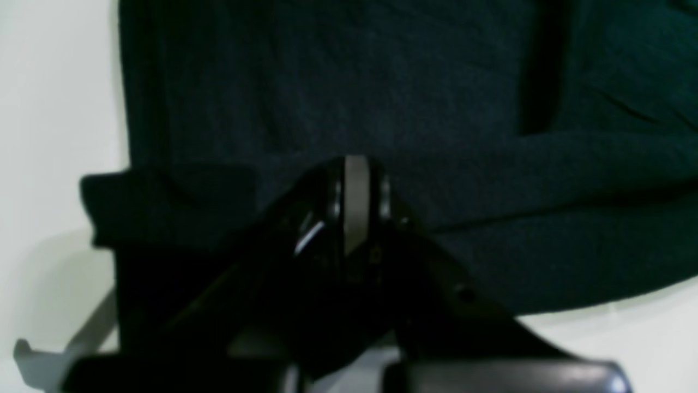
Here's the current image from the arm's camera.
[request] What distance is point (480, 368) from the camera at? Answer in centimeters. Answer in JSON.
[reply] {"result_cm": 4.1}
